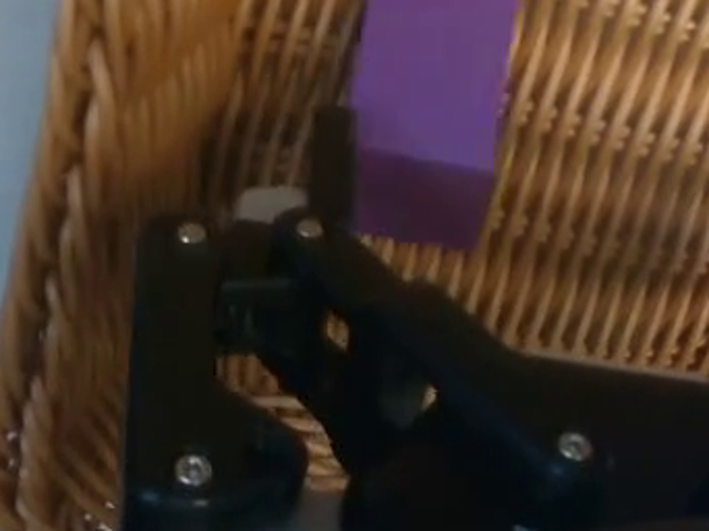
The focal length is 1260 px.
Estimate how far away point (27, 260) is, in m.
0.235
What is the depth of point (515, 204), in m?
0.283
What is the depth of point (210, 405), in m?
0.153
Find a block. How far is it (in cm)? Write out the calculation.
Pixel: (428, 100)
Edges: (344, 92), (502, 116)
Apparent size = sqrt((502 - 344)^2 + (116 - 92)^2) = 160 px
Actual size: about 3.1 cm
Depth = focal length * actual size / apparent size = 1260 * 3.1 / 160 = 24.4 cm
